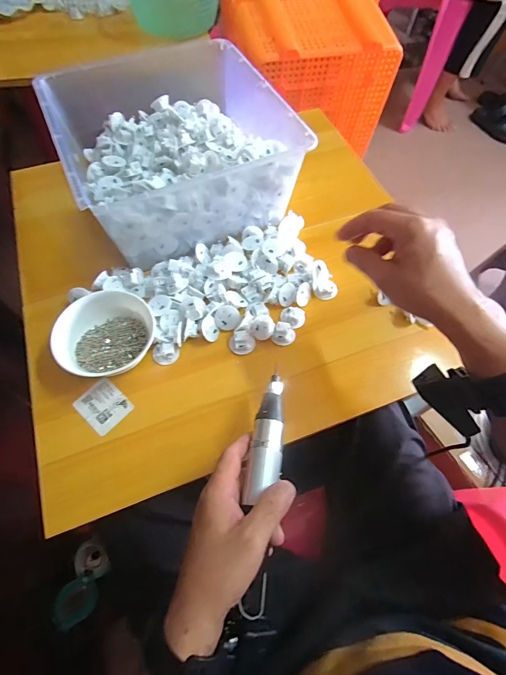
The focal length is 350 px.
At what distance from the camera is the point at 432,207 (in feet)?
4.968

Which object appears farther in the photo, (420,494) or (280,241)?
(280,241)

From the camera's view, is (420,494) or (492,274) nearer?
(420,494)

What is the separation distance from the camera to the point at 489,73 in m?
1.583

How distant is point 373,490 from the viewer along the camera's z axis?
42.8cm

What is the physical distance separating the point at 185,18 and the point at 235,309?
2.605 feet

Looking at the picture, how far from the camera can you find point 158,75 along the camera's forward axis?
57.4 centimetres

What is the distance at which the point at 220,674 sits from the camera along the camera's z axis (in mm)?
263

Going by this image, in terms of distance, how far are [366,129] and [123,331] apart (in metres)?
0.868

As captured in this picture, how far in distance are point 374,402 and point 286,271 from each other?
21.5 cm

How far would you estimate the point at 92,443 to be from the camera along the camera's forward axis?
17.02 inches

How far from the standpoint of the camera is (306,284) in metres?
0.489

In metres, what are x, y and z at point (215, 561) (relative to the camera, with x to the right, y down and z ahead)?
(-0.029, 0.172, 0.270)

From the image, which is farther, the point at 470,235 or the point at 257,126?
the point at 470,235

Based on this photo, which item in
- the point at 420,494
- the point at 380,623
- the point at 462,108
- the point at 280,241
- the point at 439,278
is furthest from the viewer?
the point at 462,108

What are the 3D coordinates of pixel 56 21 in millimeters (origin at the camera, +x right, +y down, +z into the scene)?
(-453, -727, 812)

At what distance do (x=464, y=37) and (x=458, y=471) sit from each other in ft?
4.540

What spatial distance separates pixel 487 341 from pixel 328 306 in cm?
23.2

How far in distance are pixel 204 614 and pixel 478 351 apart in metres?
0.299

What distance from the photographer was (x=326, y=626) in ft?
1.237

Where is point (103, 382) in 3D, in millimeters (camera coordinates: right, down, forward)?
(-188, 56, 443)

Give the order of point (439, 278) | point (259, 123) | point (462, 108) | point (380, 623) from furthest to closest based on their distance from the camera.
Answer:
point (462, 108), point (259, 123), point (380, 623), point (439, 278)

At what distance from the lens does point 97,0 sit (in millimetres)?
824
